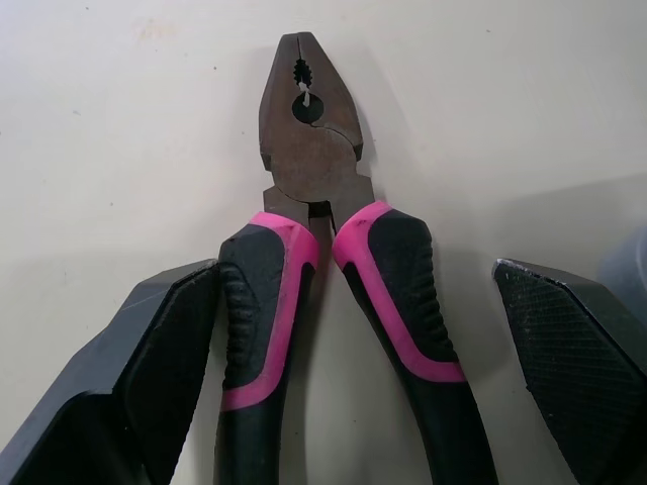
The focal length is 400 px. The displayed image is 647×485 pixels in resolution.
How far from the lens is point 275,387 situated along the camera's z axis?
7.8 centimetres

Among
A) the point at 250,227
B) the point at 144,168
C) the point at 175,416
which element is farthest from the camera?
the point at 144,168

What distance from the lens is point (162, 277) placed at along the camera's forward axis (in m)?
0.079

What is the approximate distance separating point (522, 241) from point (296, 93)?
73 millimetres

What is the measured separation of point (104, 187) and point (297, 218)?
0.059 meters

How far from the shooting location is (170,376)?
0.225ft

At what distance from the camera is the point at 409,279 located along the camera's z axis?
0.085 m

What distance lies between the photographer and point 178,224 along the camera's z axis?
109 mm

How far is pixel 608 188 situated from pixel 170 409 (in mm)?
123

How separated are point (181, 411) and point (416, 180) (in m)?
0.083

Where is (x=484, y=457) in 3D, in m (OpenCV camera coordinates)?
(0.032, 0.043, 0.075)

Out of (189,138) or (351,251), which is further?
(189,138)

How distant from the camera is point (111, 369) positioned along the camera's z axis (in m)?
0.057

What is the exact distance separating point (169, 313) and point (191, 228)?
45mm

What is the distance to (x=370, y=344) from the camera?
3.85 inches

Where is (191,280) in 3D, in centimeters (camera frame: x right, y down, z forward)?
(-2.6, 0.9, 7.9)

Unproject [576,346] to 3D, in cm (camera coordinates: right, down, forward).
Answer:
(4.6, 1.9, 6.8)

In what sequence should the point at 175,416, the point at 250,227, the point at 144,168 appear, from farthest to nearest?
the point at 144,168
the point at 250,227
the point at 175,416

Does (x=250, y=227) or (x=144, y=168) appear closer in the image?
(x=250, y=227)

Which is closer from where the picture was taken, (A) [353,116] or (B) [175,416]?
(B) [175,416]

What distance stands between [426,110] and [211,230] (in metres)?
0.074

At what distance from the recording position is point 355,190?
0.099m

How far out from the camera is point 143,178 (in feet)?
0.372
